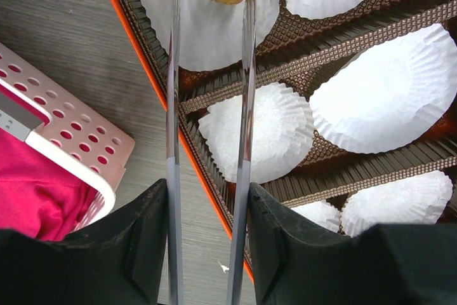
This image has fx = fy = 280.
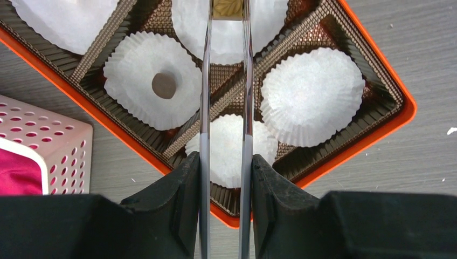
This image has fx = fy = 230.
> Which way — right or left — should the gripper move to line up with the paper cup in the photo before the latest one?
right
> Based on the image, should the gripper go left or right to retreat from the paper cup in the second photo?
left
